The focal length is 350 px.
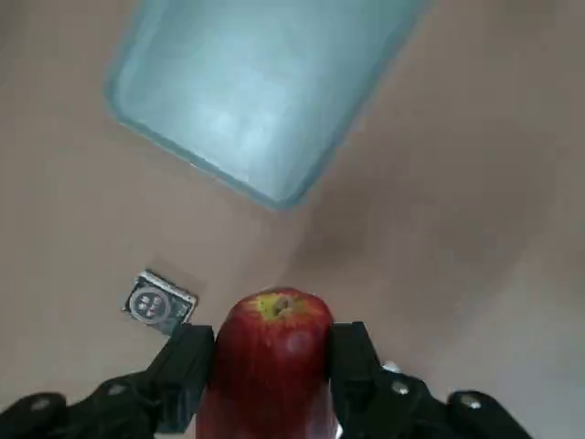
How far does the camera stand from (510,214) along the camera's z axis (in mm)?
436

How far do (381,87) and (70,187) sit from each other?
0.376 m

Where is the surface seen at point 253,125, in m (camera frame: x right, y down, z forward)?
(-0.047, -0.110, 0.400)

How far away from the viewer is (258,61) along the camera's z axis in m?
0.385

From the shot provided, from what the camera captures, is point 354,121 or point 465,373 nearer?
point 354,121

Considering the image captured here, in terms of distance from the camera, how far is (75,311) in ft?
1.460

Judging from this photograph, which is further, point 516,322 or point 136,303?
point 516,322

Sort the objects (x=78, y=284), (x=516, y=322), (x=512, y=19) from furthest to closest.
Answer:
(x=516, y=322) → (x=78, y=284) → (x=512, y=19)

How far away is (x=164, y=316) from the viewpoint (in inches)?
16.76

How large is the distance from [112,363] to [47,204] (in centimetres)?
22.0

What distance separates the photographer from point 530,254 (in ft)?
1.472

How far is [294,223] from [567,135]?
1.115 ft

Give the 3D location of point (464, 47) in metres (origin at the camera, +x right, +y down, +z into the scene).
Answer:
(0.188, -0.196, 0.390)

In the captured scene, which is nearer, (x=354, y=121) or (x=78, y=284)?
(x=354, y=121)

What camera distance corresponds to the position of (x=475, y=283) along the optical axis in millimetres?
455

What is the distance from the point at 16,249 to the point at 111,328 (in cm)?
14.7

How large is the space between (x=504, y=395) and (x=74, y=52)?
69.3 centimetres

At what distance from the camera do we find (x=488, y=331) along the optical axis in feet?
1.547

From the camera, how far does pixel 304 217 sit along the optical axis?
0.427 m

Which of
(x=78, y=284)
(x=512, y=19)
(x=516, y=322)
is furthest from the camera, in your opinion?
(x=516, y=322)

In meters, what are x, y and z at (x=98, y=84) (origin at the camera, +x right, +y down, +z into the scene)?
(-0.216, -0.152, 0.385)

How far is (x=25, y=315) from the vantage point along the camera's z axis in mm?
444

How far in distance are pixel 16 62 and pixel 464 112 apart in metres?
0.498
